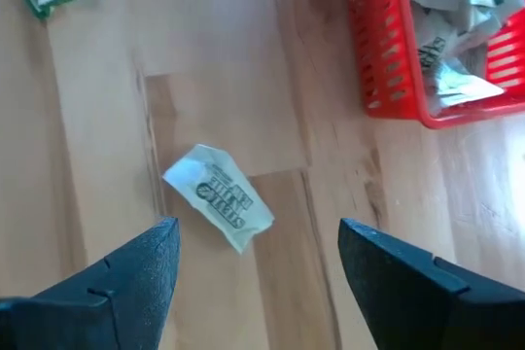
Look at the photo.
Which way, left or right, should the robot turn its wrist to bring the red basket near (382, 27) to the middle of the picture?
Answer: right
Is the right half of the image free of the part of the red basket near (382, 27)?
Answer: no
